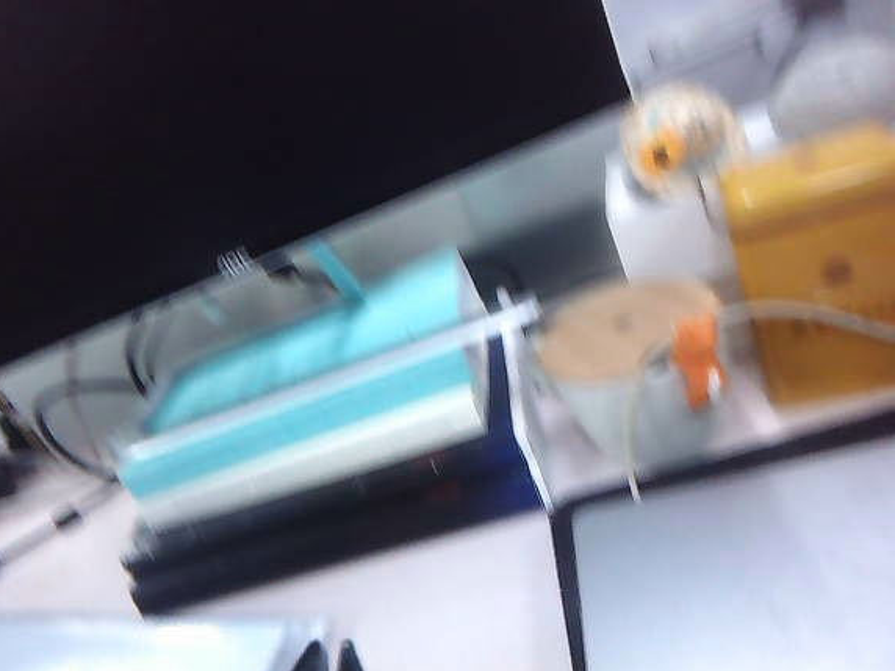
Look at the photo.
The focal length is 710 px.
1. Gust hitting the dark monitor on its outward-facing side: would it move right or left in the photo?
right
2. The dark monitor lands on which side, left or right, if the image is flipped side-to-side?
right
